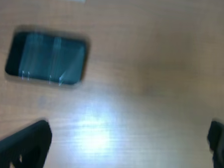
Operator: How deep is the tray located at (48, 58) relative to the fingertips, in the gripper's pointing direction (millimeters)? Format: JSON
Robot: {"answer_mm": 341}
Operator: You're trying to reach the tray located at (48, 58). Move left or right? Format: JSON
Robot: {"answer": "left"}
